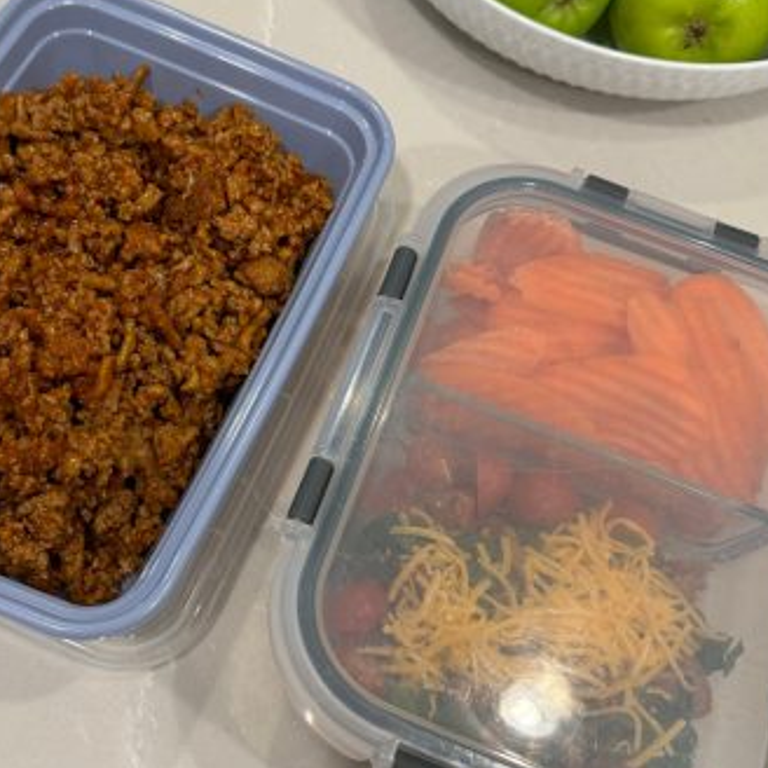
wondering how long the shredded cheese is -> 9.9 cm
Can you estimate how far the seasoned taco meat at <71, 328> is from the shredded cheese at <544, 614>? -> 19.0 cm
What is the depth value of the seasoned taco meat? -> 58.3 cm
